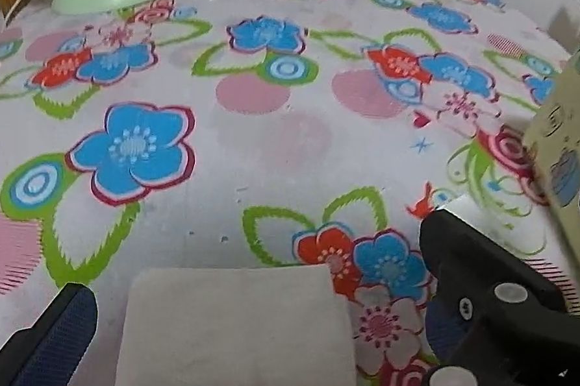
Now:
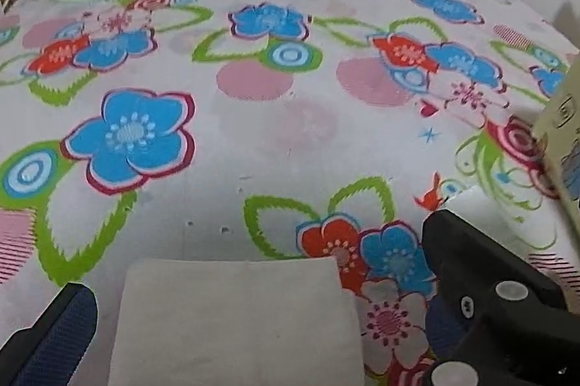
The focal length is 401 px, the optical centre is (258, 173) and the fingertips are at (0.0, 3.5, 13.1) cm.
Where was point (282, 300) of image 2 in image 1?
[279, 305]
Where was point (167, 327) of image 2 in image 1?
[170, 331]
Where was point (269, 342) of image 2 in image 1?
[266, 344]
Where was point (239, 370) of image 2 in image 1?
[238, 370]
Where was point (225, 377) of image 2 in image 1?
[224, 377]
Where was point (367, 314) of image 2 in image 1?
[360, 319]
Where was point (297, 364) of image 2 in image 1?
[292, 364]
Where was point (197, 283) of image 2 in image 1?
[198, 289]
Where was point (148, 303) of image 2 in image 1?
[152, 309]
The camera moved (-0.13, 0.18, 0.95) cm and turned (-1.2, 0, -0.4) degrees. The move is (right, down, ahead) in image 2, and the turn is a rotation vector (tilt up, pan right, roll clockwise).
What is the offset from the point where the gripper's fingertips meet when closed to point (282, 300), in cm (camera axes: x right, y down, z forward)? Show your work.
Match in image 1: (279, 305)
Lens distortion: small
Corrected for the turn = (279, 305) rotated by (1.2, 0, 0.4) degrees = (278, 296)
Shift in x = 278 - 282 = -4 px, too small to triangulate
Depth by eye: about 14.1 cm
Right of the camera = (x - centre x) * depth / focal length = (282 - 258) * 14.1 / 401 = 0.8 cm
Down from the camera = (y - centre y) * depth / focal length = (300 - 173) * 14.1 / 401 = 4.5 cm
From the fingertips = (right, down, depth) - fingertips = (0.8, 4.5, 14.1) - (0.0, 3.5, 13.1) = (0.8, 1.0, 1.0) cm
Is that point where the fingertips would close? maybe
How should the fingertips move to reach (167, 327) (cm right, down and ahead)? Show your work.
Match in image 1: (170, 331)
Lens distortion: too large to triangulate
Depth by eye: about 13.3 cm
Right of the camera: about -3.3 cm
Down from the camera: about 5.5 cm
From the fingertips = (right, down, depth) - fingertips = (-3.3, 5.5, 13.3) - (0.0, 3.5, 13.1) = (-3.3, 2.0, 0.2) cm
Is that point where the fingertips would close? no
